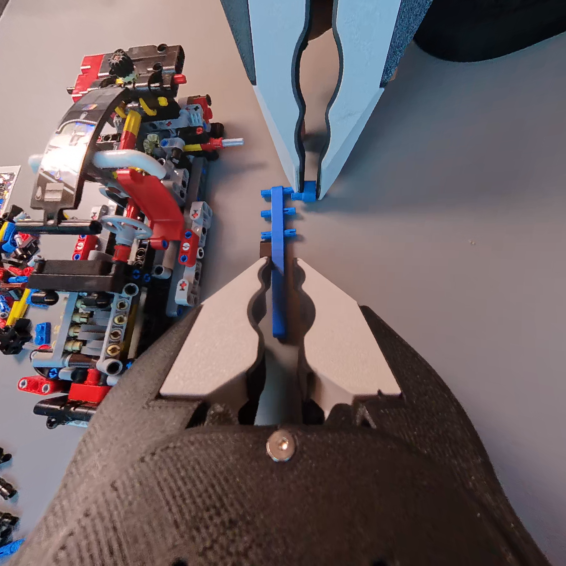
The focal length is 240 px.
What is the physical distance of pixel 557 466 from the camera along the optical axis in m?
0.111

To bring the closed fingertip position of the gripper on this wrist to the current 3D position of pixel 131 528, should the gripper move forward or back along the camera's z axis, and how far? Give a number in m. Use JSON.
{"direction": "back", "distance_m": 0.113}

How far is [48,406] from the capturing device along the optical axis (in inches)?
4.87

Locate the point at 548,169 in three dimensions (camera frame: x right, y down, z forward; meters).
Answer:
(0.160, -0.068, 0.143)

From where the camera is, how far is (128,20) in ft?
0.805

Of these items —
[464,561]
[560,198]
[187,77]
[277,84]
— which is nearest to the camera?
[464,561]

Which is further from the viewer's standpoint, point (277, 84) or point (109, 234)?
point (109, 234)

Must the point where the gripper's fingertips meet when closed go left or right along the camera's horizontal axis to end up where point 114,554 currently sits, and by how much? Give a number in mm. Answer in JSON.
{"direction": "left", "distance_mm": 26}

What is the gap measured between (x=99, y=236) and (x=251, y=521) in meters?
0.201

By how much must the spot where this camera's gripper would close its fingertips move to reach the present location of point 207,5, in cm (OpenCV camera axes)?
(-7.3, -25.5, 7.8)

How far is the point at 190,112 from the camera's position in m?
0.171

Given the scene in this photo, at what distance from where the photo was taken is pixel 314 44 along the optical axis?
7.74 inches

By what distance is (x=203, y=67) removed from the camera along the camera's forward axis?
0.697ft

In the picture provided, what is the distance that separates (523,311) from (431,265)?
0.051 meters

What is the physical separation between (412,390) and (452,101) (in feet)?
0.662

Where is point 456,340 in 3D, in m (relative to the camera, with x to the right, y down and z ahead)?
(0.096, 0.032, 0.131)

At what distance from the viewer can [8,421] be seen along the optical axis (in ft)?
0.537

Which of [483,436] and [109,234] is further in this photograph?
[109,234]

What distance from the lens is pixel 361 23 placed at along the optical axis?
10.0cm

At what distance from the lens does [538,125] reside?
150 mm

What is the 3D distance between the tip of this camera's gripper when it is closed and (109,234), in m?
0.129

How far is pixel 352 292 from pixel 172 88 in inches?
6.73

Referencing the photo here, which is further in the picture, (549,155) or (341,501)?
(549,155)

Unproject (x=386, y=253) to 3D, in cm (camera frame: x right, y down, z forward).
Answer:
(6.5, -1.8, 14.8)

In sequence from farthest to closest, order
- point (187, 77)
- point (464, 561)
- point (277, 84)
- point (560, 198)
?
point (187, 77), point (560, 198), point (277, 84), point (464, 561)

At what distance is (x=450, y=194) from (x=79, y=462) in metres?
0.203

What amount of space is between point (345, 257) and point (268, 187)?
3.02 inches
